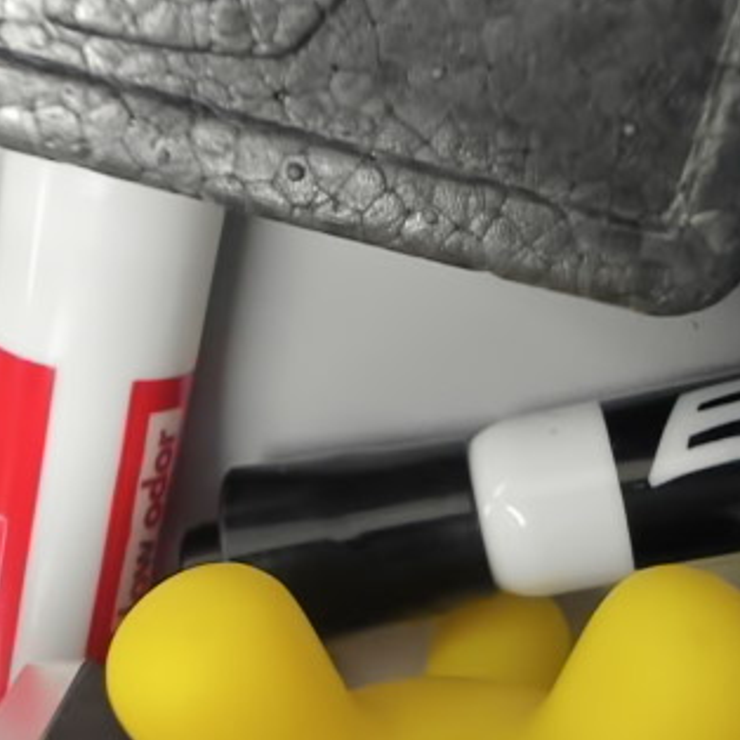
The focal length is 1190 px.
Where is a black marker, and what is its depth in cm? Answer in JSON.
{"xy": [559, 500], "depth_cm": 10.4}
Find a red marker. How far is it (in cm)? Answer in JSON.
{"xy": [102, 269], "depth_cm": 9.7}
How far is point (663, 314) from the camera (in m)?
0.090
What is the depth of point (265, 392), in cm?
11.6
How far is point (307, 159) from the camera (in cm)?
8.6
